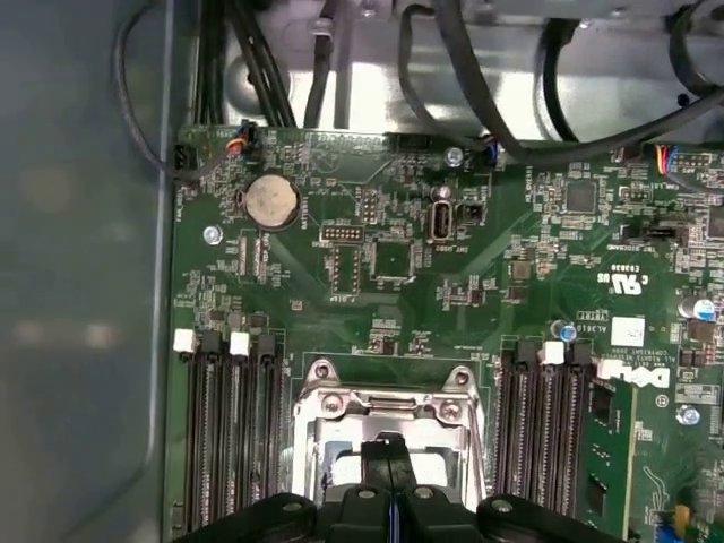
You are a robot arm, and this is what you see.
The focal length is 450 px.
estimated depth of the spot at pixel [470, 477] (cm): 17.9
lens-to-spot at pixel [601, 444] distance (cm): 16.3
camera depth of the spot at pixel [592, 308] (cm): 18.0
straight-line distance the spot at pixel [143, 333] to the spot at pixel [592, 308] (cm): 17.4
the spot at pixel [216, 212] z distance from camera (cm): 18.0
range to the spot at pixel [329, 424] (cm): 17.5
